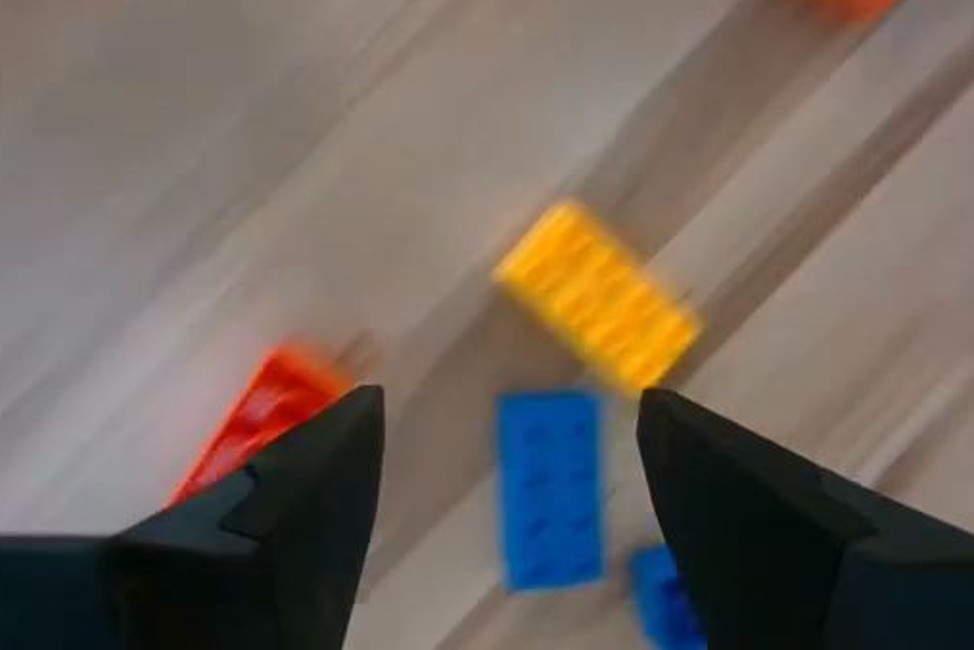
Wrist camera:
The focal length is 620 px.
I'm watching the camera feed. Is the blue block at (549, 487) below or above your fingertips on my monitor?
below

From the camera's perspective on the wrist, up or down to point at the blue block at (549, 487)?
down

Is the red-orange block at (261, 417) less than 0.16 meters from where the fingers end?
yes

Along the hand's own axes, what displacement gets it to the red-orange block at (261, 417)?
0.076 meters left, then 0.044 meters down, then 0.078 meters forward

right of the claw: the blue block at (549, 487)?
yes

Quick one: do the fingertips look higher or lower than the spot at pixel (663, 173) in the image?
lower

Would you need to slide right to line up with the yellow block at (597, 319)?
yes

